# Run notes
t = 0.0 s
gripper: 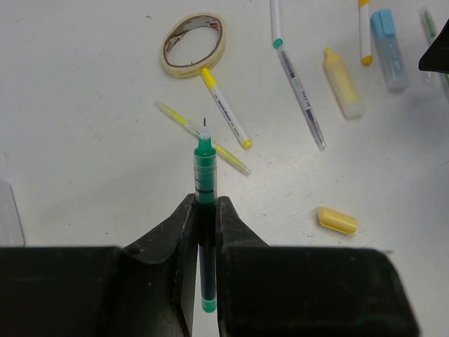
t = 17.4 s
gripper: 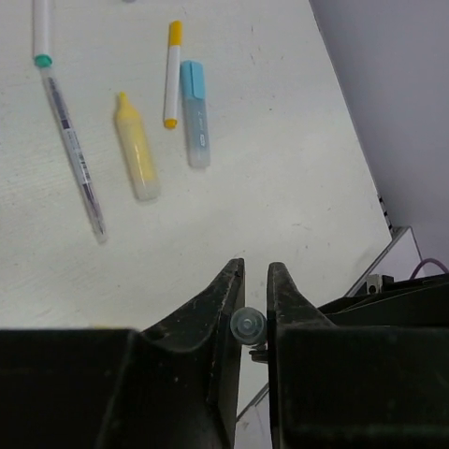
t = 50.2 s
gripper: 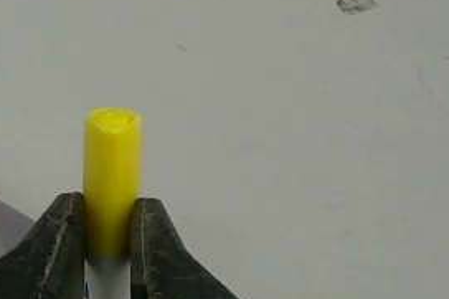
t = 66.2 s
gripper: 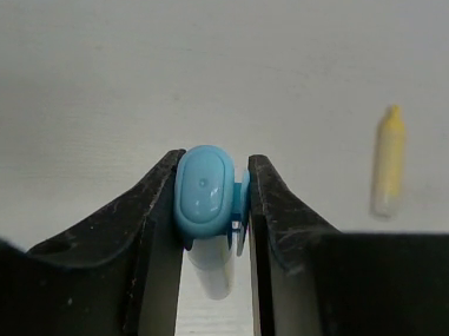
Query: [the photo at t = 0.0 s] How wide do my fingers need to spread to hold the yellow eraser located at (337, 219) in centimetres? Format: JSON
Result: {"estimate_cm": 2.0}
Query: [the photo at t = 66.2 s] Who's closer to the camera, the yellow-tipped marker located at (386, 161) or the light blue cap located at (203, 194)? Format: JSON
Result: {"estimate": "light blue cap"}
